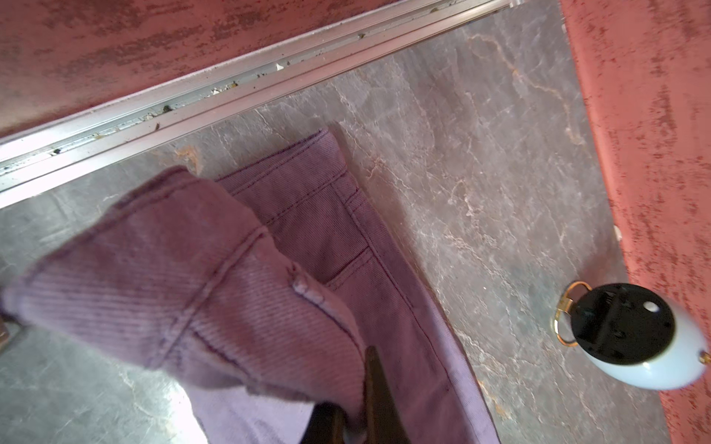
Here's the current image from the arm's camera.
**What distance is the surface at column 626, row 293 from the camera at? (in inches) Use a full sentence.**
The depth of the surface at column 626, row 293 is 10.0 inches.

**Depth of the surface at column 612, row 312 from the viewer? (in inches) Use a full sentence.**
The camera sees the surface at column 612, row 312 at a depth of 10.0 inches.

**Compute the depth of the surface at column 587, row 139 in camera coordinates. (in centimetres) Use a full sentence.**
Seen from the camera, the surface at column 587, row 139 lies at a depth of 30.3 centimetres.

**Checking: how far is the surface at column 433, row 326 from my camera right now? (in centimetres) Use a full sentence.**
From where the picture was taken, the surface at column 433, row 326 is about 24.0 centimetres away.

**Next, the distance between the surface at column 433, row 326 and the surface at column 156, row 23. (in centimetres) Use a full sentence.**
The surface at column 156, row 23 lies at a distance from the surface at column 433, row 326 of about 30.4 centimetres.

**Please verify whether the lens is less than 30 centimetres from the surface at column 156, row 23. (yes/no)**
yes

